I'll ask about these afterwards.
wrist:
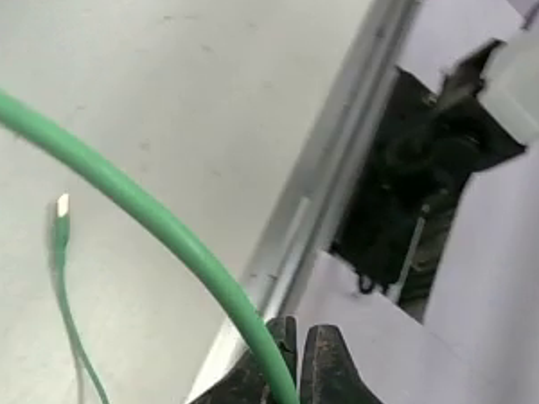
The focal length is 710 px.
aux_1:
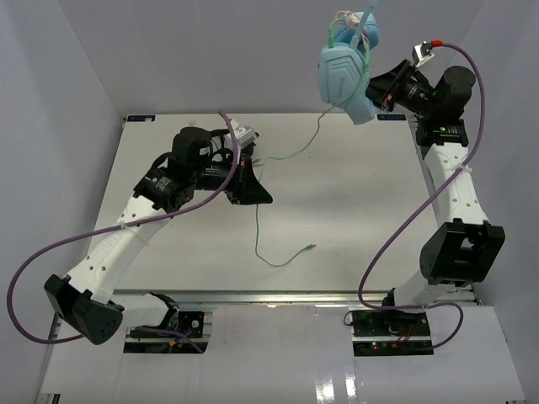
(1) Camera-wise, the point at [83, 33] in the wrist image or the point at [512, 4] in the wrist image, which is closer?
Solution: the point at [83, 33] in the wrist image
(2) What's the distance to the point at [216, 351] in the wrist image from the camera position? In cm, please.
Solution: approximately 49 centimeters
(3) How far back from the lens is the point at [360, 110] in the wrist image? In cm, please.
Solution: approximately 63 centimeters
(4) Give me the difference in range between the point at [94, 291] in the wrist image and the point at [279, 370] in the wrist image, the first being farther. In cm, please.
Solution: approximately 34 centimeters
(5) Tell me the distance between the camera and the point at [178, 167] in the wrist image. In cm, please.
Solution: approximately 51 centimeters
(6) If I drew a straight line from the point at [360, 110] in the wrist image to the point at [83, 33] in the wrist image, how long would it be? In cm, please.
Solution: approximately 25 centimeters
